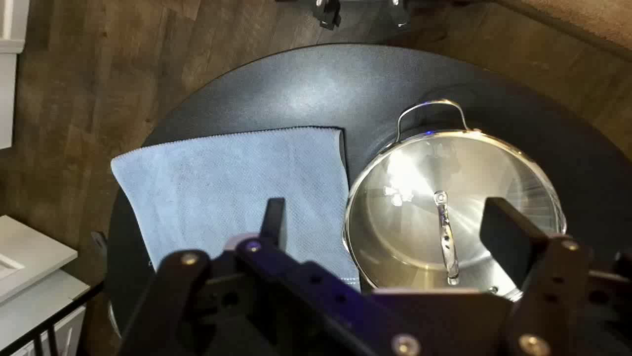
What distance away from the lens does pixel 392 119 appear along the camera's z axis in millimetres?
526

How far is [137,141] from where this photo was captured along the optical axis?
5.262 ft

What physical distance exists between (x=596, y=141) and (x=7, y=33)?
2026 mm

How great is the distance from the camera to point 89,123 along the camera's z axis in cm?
164.0

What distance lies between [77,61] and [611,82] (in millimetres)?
1951

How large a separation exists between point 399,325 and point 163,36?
1.581m

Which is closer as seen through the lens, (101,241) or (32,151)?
(101,241)

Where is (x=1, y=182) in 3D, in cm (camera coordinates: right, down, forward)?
(-165.2, 1.3, 189.7)

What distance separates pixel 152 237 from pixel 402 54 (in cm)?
57.1

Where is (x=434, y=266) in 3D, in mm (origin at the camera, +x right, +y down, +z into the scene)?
(183, 136, 569)

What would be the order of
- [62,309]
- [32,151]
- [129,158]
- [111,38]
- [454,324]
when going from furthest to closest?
[32,151] → [111,38] → [62,309] → [129,158] → [454,324]

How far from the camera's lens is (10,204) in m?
1.933

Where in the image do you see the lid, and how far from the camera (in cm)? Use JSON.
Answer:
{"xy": [474, 192], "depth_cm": 52.9}

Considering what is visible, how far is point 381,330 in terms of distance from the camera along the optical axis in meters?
0.073

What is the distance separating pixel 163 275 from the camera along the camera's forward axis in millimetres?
101

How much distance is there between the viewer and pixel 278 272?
0.320 ft

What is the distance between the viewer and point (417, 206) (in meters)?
0.562

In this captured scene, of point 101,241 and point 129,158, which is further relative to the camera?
point 101,241
